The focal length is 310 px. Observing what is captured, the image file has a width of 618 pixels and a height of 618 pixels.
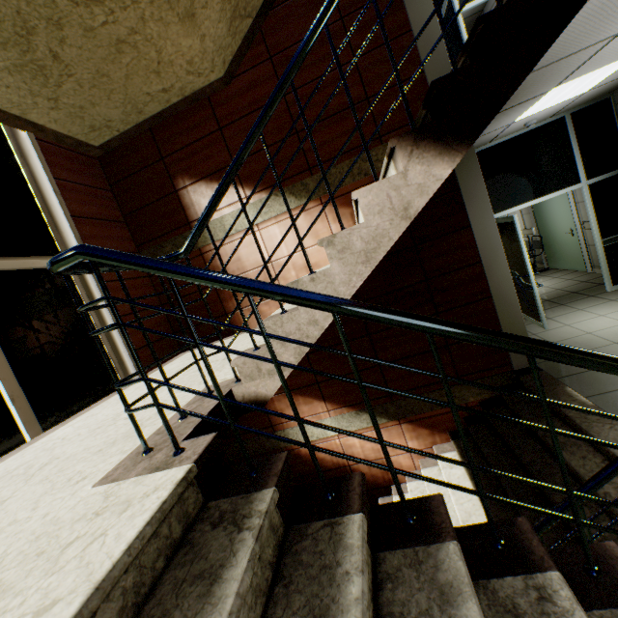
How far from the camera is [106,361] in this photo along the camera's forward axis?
1.46 m

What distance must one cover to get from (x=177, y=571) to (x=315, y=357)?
387cm

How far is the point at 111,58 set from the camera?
320cm

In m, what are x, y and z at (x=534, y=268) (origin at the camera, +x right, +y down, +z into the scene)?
(6.26, -1.11, 8.58)

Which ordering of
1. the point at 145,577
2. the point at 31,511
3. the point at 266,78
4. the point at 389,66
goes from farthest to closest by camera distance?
the point at 266,78
the point at 389,66
the point at 31,511
the point at 145,577

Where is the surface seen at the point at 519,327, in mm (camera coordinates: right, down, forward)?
(2873, 256, 4207)

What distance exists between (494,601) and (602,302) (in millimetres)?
6309

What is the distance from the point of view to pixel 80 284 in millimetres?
3965

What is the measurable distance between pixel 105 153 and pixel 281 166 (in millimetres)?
2786

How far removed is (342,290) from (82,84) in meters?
3.88

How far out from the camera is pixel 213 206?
194cm

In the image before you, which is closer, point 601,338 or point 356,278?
point 356,278

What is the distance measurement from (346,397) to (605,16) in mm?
4666

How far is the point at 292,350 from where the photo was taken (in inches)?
77.0

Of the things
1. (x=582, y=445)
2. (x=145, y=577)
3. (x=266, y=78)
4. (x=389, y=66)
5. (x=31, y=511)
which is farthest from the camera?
(x=266, y=78)

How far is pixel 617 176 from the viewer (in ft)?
17.6

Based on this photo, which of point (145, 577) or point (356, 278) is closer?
point (145, 577)

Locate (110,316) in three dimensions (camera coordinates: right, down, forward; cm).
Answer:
(-259, 9, 403)

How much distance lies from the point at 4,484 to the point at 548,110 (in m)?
7.43

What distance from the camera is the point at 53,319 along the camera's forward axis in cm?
352

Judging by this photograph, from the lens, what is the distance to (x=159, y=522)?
100cm

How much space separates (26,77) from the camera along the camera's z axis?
10.1 feet
